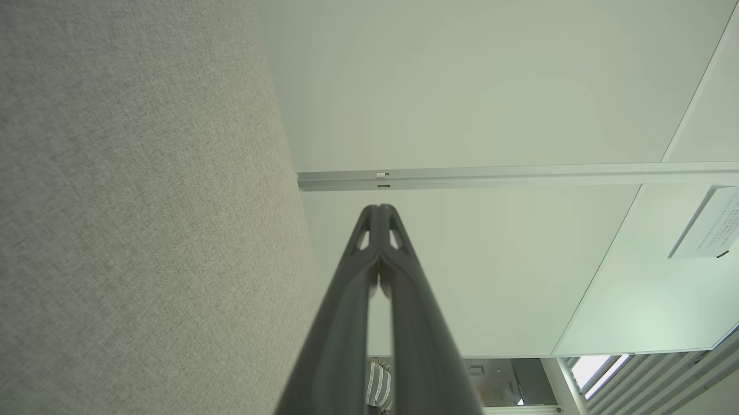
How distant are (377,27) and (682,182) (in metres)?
0.77

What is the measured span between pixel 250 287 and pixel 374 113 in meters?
0.46

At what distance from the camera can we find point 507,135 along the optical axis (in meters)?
0.59

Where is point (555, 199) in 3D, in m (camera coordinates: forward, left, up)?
(0.672, -0.446, -0.001)

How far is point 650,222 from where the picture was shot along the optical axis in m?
0.71

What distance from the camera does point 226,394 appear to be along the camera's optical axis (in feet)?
0.72

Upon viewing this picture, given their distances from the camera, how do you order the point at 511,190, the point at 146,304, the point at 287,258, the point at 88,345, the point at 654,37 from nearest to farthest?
the point at 88,345
the point at 146,304
the point at 287,258
the point at 654,37
the point at 511,190

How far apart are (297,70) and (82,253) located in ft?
1.84

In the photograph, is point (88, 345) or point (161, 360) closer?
point (88, 345)

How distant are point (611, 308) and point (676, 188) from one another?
18.41 inches

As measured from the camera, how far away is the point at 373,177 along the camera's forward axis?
0.69 m

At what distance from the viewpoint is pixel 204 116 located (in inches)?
8.07

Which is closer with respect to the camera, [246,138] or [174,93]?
[174,93]

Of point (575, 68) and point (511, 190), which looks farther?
point (511, 190)

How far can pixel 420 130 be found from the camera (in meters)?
0.61

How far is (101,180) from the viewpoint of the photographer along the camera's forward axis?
0.426ft

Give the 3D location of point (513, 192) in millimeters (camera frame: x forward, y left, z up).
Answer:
(672, -342, 18)

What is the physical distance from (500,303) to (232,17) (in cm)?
99.5

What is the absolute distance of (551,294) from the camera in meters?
0.88

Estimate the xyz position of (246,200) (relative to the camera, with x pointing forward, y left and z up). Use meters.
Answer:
(0.261, 0.116, -0.001)

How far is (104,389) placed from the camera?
127 millimetres

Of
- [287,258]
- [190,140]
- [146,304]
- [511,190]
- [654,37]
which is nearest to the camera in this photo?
[146,304]

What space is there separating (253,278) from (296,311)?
13.5 cm
